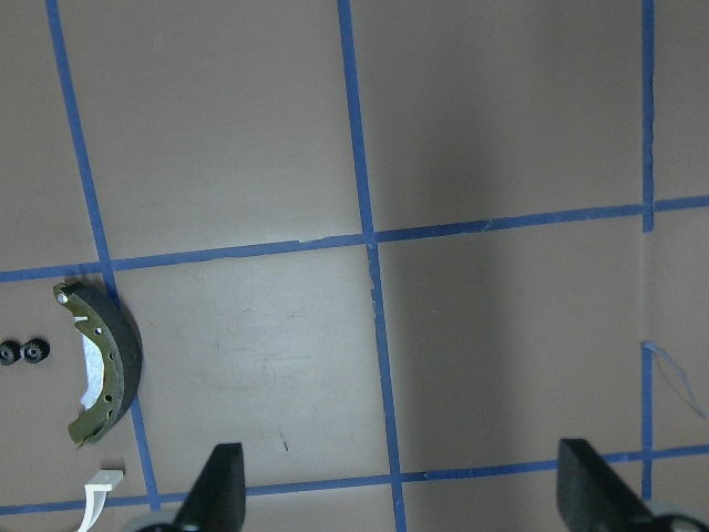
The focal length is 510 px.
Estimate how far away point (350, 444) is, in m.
0.493
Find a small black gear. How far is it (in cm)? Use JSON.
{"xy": [36, 349], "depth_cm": 47.4}
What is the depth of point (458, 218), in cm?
44.8
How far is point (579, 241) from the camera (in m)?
0.449
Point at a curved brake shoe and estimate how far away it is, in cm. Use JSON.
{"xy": [112, 346], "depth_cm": 45.6}
